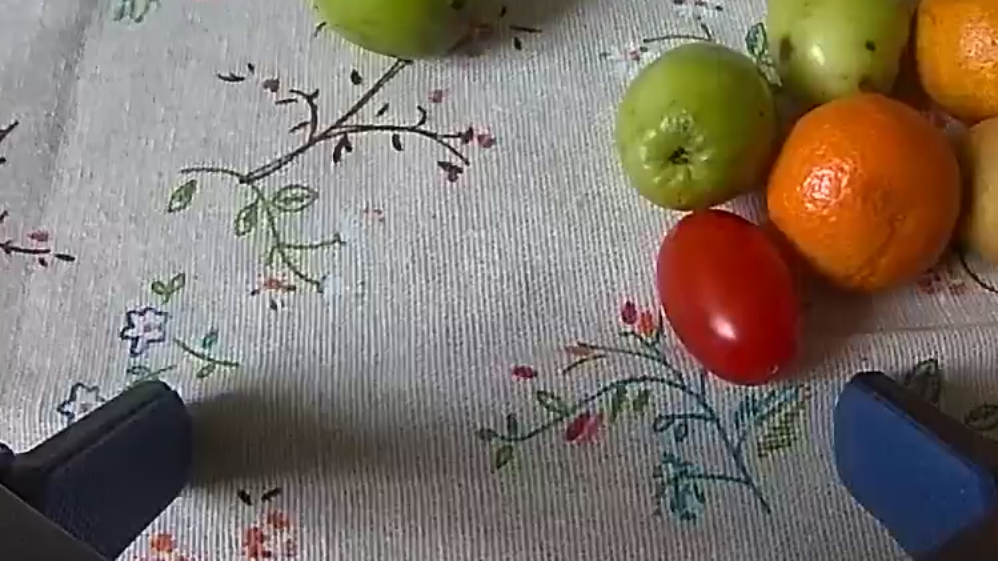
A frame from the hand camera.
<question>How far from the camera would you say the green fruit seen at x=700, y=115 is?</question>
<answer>I'd say 15.1 cm.</answer>
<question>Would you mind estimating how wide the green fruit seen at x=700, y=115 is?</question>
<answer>2.6 cm, roughly.</answer>
